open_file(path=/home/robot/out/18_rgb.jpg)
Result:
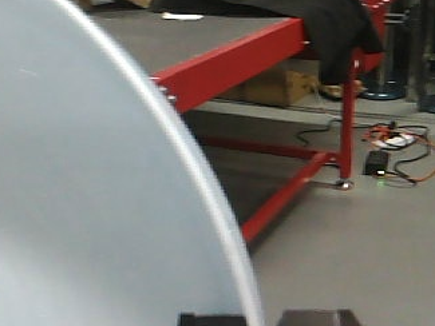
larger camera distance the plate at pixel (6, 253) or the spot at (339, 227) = The spot at (339, 227)
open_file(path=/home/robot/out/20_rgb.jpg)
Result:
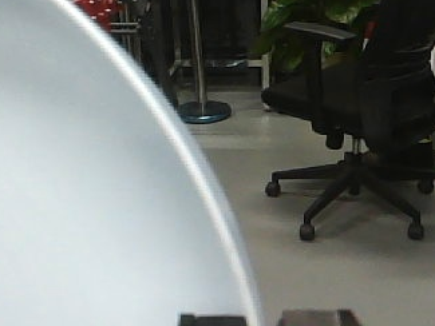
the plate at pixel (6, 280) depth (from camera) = 0.15 meters
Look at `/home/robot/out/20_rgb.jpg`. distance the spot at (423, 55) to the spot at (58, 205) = 2.19 meters
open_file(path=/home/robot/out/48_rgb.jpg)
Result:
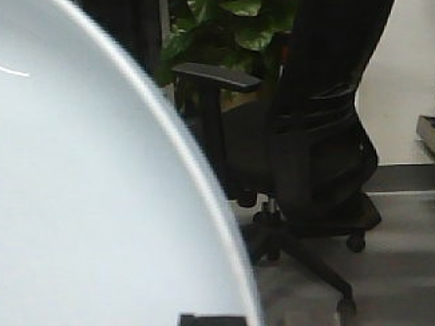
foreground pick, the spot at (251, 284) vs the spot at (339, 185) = The spot at (251, 284)
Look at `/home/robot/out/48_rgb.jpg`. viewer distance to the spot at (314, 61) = 1.61 meters
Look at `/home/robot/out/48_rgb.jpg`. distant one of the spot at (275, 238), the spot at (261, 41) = The spot at (261, 41)
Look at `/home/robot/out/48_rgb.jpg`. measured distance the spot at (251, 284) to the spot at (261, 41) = 2.66 meters
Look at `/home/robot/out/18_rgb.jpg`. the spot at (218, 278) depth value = 0.12 meters
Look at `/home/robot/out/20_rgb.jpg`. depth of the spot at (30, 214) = 0.15 meters
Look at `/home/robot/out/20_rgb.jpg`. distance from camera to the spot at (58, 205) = 0.14 meters
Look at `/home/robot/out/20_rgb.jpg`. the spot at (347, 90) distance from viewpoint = 2.29 meters
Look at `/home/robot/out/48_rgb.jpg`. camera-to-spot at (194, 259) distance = 0.13 meters
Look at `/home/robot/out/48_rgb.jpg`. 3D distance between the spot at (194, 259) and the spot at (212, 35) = 2.82 meters
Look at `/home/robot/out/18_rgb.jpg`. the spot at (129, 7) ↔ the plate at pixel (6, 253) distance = 2.09 meters
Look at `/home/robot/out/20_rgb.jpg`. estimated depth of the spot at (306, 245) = 2.24 meters
